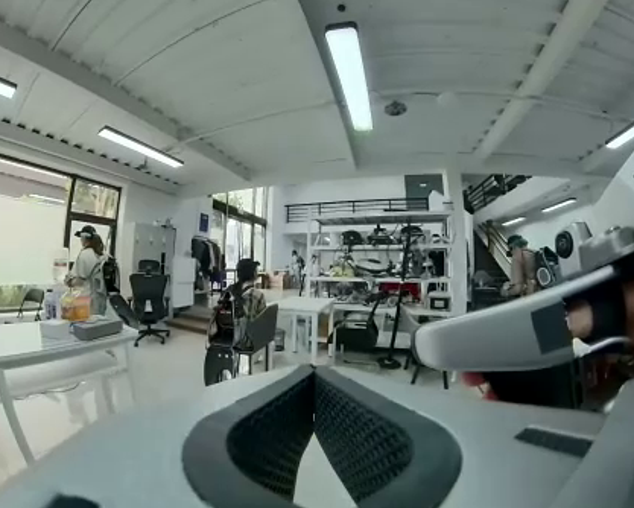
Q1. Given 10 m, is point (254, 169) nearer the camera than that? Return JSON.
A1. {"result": true}

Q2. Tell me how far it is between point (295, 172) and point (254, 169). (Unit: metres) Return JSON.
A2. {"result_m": 0.80}

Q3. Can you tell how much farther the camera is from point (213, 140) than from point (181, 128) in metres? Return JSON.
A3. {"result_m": 0.45}

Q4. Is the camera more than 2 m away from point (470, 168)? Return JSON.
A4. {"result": true}

